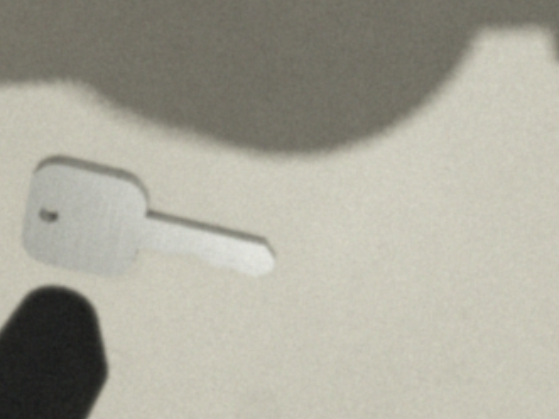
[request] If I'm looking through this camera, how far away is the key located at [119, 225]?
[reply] Around 0.174 m
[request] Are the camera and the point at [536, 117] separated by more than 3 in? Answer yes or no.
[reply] Yes
